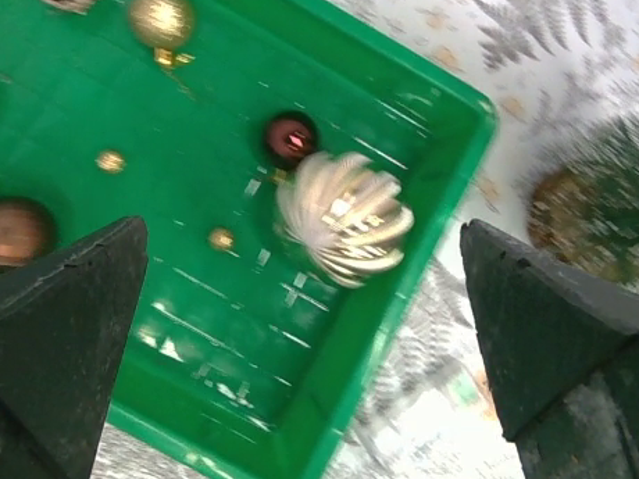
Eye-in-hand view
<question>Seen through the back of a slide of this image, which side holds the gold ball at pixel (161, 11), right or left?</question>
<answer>right</answer>
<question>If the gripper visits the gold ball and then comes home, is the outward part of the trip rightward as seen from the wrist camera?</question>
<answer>no</answer>
